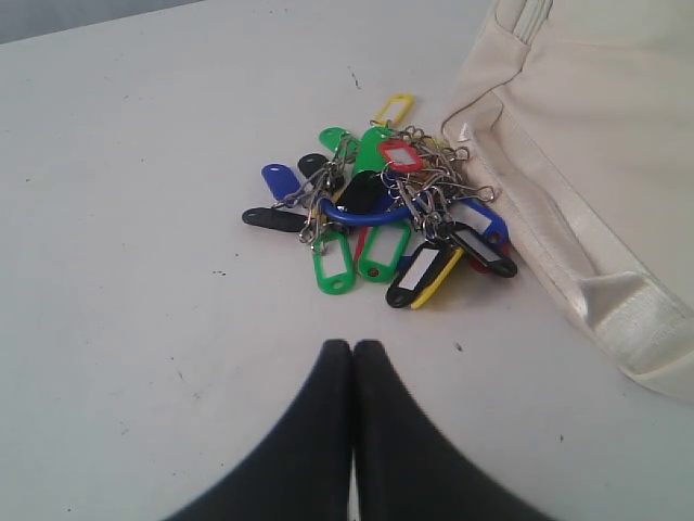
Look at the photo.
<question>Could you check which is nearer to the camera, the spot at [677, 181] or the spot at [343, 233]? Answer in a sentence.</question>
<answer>Weighing the spot at [677, 181] against the spot at [343, 233] for camera distance, the nearer is the spot at [677, 181].</answer>
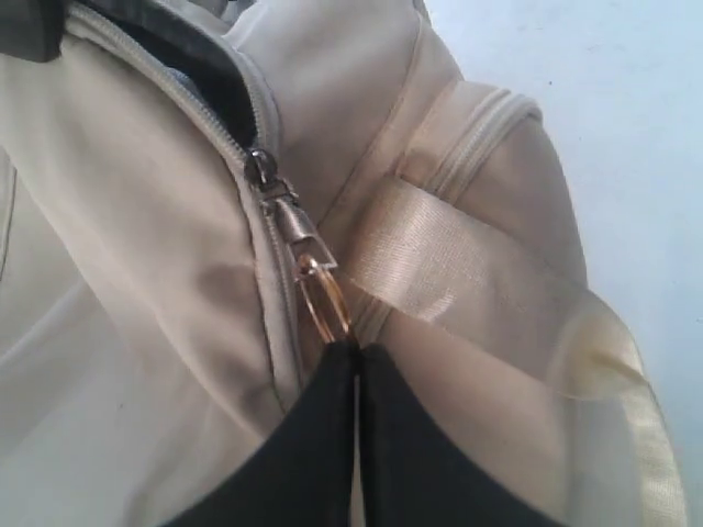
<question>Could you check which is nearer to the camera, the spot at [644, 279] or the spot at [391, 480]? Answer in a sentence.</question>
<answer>Weighing the spot at [644, 279] against the spot at [391, 480] for camera distance, the nearer is the spot at [391, 480].</answer>
